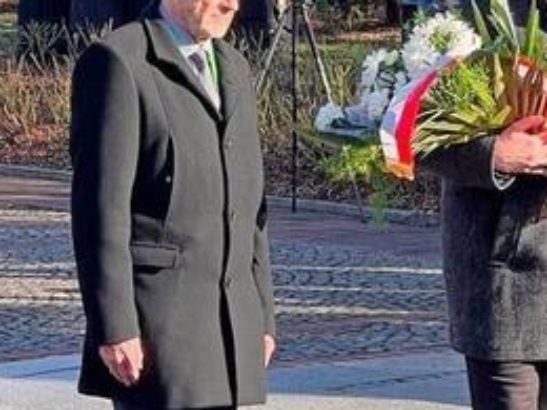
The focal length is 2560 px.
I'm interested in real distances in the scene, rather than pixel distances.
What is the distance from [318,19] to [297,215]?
13.5 m

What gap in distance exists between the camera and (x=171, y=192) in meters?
6.43

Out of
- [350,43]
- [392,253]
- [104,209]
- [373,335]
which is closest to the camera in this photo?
[104,209]

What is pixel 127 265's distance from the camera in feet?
20.8

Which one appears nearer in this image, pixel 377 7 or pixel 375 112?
pixel 375 112

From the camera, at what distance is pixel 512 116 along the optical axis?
6462 mm

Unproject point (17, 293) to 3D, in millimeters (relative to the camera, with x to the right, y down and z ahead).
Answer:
(-1308, 452, 13246)

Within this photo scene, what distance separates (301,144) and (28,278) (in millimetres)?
4347

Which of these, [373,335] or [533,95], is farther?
[373,335]

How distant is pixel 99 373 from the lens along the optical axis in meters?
6.46

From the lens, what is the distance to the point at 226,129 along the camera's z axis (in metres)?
6.55

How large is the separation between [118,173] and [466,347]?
1.03 m

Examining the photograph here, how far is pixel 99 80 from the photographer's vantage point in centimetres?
643

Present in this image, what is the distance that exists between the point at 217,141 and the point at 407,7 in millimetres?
18844

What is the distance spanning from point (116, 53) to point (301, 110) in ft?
37.9

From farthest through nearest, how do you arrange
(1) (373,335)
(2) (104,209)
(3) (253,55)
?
(3) (253,55) > (1) (373,335) > (2) (104,209)

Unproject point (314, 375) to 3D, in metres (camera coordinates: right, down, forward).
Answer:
(0.17, 0.71, 10.64)

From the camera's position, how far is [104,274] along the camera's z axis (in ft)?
20.7

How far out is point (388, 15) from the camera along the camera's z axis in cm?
3017

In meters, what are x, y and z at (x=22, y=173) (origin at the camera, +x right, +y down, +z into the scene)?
(-1.83, -0.23, 18.80)

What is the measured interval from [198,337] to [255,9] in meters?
18.3

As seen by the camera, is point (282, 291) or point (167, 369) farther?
point (282, 291)

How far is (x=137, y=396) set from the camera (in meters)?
6.40
